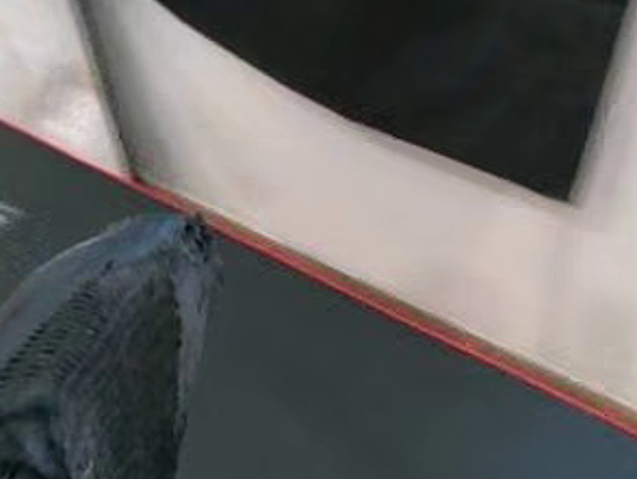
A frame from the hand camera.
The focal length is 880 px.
> Which of the two, the spot at (107,376) or the spot at (599,285), is further from the camera?
the spot at (599,285)
> Which of the two, the spot at (22,81) or the spot at (5,454), is further from the camera?
the spot at (22,81)
> Say the depth of the spot at (235,3).
926 millimetres
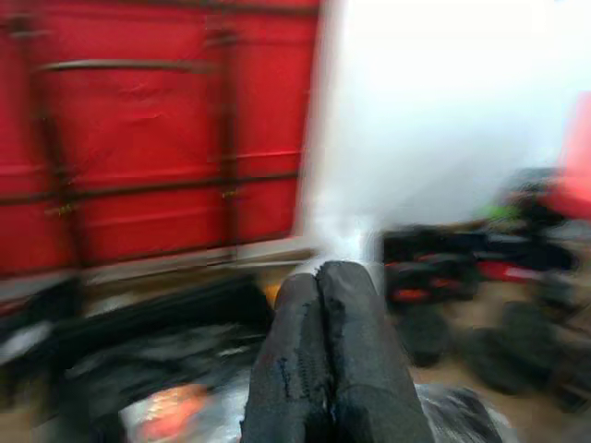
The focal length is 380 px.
> Which of the two, the spot at (313,320) or the spot at (151,362), is further from the camera?
the spot at (151,362)
> Which of the two, the spot at (308,277) or the spot at (30,88), is further from the camera?
the spot at (30,88)
> Say the depth of the spot at (62,317).
956 millimetres
